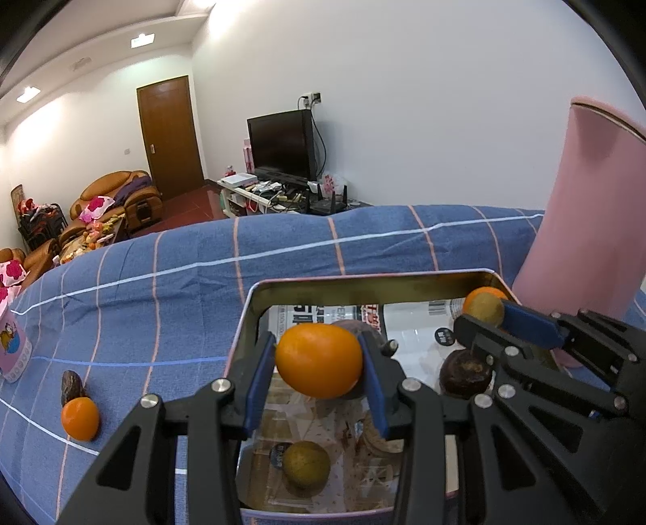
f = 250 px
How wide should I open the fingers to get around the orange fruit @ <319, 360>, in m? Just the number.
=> 0.04
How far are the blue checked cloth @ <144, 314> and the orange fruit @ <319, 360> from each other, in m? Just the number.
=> 0.20
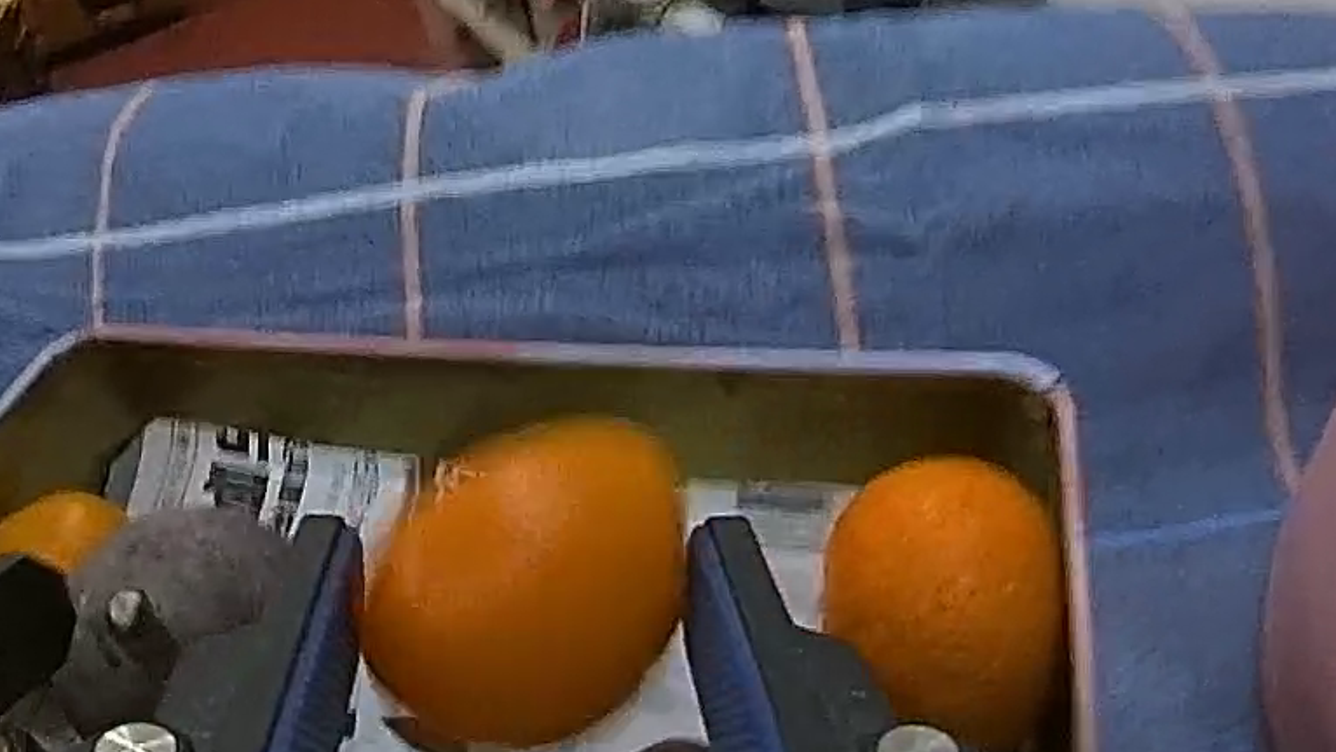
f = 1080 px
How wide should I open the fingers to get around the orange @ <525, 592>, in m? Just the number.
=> 0.03
